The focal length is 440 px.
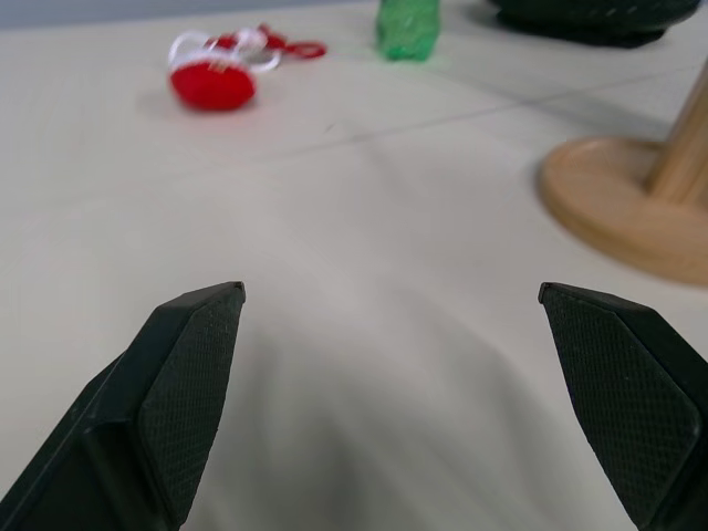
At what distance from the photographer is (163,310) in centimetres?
7.6

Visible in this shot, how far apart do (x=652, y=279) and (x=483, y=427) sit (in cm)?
11.7

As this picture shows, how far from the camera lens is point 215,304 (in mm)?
84

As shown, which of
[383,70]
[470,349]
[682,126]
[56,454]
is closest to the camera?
[56,454]

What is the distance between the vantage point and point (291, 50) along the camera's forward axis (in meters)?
0.392

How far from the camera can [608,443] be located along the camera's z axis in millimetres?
76

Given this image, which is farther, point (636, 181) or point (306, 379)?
point (636, 181)

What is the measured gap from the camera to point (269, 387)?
139 mm

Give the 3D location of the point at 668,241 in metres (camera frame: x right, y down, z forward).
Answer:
(0.139, -0.011, 0.190)

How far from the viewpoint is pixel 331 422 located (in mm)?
131

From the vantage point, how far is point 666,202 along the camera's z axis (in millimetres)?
213

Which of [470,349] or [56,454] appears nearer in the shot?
[56,454]

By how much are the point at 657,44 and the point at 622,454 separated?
0.563 meters

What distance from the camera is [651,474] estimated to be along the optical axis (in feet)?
0.212

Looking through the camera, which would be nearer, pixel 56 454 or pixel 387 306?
pixel 56 454

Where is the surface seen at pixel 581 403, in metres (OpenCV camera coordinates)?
(0.045, 0.027, 0.086)

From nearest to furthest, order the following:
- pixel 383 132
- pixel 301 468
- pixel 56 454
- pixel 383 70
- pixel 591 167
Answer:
pixel 56 454, pixel 301 468, pixel 591 167, pixel 383 132, pixel 383 70

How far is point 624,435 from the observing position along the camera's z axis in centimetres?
7.1

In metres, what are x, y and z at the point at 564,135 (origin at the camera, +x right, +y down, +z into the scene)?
(0.141, -0.088, 0.288)

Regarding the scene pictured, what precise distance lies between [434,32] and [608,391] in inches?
15.67

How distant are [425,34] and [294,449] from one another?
14.99 inches

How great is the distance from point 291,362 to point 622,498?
3.91 inches

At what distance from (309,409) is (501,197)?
159mm
